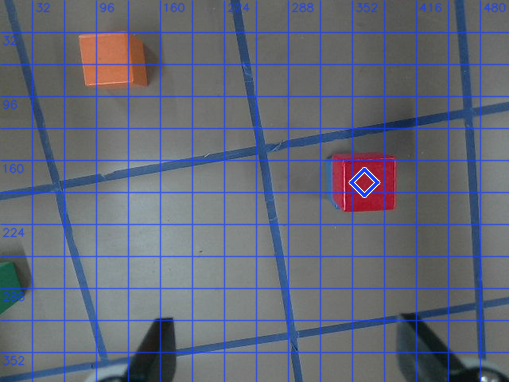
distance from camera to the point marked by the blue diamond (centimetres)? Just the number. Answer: 33.3
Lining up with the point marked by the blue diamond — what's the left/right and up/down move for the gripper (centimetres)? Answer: right 8.6, up 5.0
